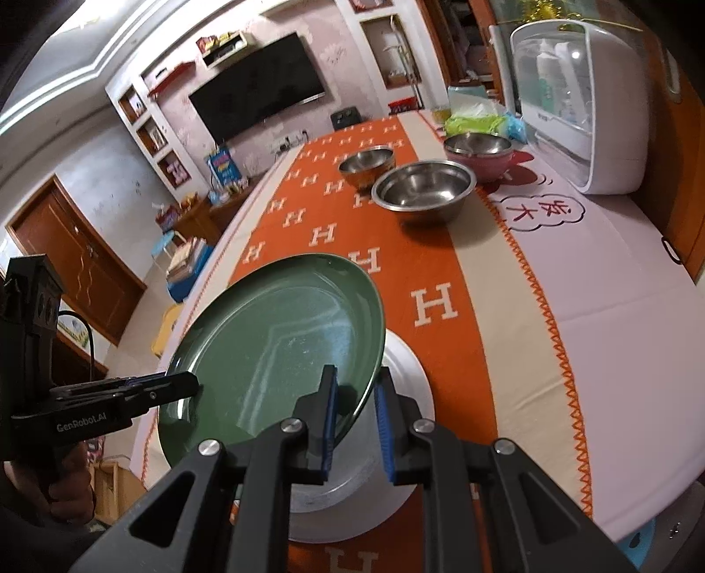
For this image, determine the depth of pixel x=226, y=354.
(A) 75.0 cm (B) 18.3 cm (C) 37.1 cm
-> B
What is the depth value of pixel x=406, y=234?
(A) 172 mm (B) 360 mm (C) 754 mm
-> B
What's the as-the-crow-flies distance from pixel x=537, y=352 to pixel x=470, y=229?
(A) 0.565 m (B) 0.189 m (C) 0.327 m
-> B
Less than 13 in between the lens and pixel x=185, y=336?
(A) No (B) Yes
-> B
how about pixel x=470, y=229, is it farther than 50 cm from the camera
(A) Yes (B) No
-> B
